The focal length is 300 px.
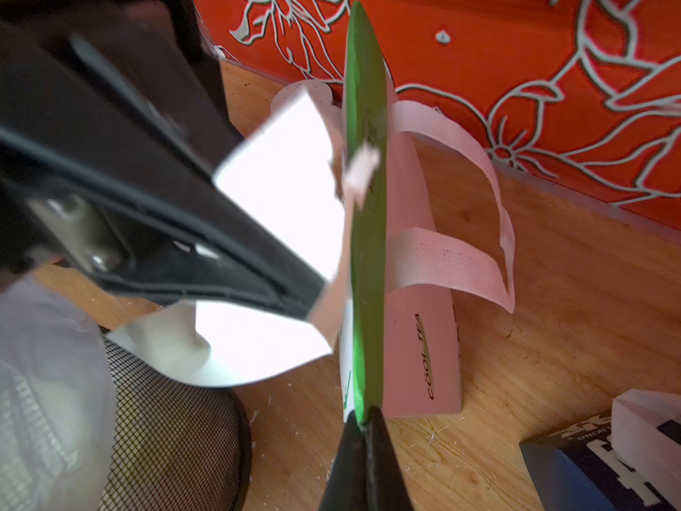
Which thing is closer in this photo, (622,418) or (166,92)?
(166,92)

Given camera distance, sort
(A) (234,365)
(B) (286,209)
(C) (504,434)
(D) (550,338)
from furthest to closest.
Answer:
(D) (550,338) → (C) (504,434) → (A) (234,365) → (B) (286,209)

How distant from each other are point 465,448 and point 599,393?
143 millimetres

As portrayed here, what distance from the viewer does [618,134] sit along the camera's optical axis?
318mm

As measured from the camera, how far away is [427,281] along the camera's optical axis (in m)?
0.124

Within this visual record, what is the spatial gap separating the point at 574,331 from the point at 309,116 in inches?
14.60

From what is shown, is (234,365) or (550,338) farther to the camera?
(550,338)

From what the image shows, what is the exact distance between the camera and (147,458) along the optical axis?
0.672 feet

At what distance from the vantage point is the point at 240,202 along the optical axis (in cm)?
7.4

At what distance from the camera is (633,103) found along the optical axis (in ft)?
0.952

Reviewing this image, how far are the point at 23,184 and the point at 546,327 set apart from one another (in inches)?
15.50

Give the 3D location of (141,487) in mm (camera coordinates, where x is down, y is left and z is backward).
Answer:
(132, 120, -196)

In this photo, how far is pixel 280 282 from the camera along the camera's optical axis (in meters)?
0.075

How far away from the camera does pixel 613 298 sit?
0.312 metres

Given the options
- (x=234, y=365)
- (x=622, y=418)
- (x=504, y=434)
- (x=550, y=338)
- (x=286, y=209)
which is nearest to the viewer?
(x=286, y=209)

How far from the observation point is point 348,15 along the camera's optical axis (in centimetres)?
45.2

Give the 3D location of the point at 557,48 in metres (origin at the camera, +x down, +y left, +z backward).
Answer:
(-0.208, -0.234, -0.304)

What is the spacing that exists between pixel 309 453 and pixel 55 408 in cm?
23.9

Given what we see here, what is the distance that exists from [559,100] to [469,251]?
33.3cm

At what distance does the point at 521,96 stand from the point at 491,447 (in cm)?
38.0

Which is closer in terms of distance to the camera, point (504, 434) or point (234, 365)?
point (234, 365)

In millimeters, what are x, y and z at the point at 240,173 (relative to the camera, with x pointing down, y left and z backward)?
(-18, 23, -72)

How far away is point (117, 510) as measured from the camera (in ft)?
0.584
